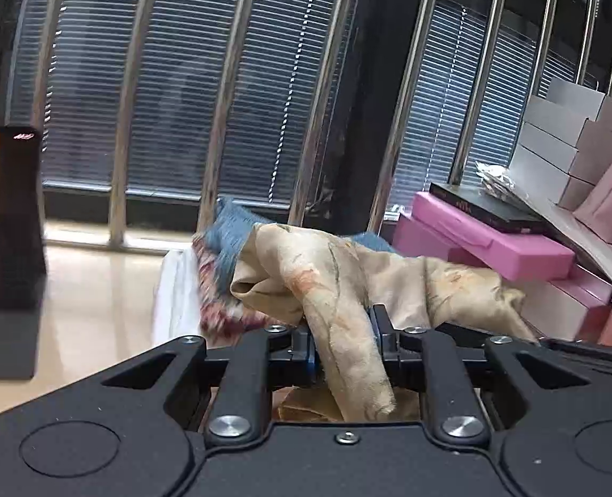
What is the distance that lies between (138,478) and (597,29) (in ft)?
3.311

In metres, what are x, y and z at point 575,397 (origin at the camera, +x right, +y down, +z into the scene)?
(0.051, 0.030, 0.060)

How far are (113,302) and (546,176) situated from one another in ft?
2.049

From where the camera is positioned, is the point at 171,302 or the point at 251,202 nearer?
the point at 171,302

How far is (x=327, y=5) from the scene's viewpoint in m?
0.546

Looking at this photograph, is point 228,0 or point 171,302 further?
point 228,0

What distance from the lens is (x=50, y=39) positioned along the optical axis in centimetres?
39.7

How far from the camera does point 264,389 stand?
76 mm

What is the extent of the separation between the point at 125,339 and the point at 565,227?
1.774ft

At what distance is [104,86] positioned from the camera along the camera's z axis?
491 millimetres

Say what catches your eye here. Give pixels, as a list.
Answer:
- barred window [230, 78]

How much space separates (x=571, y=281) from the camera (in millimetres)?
431

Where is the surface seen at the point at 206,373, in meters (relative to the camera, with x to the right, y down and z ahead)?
(-0.025, 0.031, 0.093)

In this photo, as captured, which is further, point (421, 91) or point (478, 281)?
point (421, 91)

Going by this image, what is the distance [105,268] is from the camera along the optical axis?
0.472 m

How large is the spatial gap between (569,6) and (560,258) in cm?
57.5

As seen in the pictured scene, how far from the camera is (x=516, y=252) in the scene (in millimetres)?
410

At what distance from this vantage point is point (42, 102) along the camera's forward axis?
42.9 centimetres
